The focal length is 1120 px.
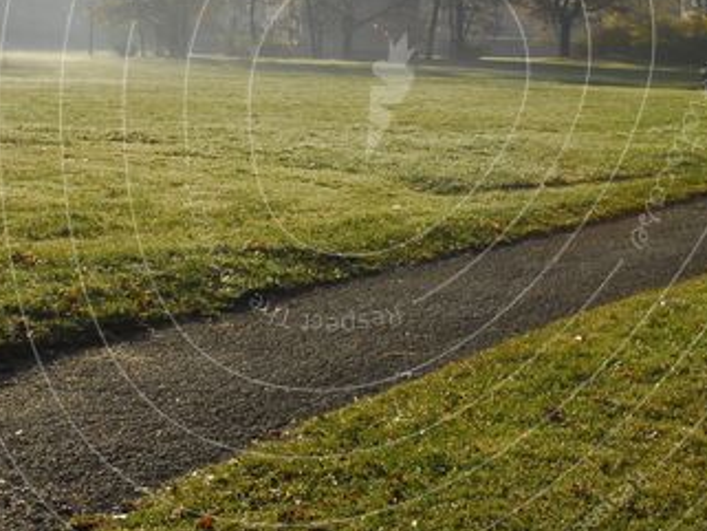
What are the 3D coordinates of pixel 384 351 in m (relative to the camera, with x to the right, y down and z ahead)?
(0.29, 0.79, 10.60)

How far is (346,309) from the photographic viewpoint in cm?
1222

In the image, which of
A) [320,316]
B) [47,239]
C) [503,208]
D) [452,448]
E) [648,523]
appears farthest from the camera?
[503,208]

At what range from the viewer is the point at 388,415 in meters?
8.77

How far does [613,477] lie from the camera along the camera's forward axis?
7.45 metres

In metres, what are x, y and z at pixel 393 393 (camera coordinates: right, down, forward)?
(0.33, 1.03, 9.30)

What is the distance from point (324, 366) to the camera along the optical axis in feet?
33.2

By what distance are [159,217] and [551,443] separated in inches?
381

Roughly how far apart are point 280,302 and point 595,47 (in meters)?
50.1

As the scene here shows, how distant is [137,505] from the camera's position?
723 centimetres

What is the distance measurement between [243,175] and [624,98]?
2292 centimetres

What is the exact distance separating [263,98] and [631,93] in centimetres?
1459

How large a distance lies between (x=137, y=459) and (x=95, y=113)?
83.3 feet

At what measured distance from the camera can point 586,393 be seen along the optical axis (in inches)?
358

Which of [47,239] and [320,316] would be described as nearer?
[320,316]

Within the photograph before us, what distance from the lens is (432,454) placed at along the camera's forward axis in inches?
312

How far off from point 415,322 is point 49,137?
17130 millimetres

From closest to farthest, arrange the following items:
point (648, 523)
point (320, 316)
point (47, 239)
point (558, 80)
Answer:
1. point (648, 523)
2. point (320, 316)
3. point (47, 239)
4. point (558, 80)

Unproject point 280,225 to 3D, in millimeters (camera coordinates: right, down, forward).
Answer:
(-1045, -588, 16184)

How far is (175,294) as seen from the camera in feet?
40.9

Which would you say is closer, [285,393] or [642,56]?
[285,393]

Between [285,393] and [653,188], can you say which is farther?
[653,188]

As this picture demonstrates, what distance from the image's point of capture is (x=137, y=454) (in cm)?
807
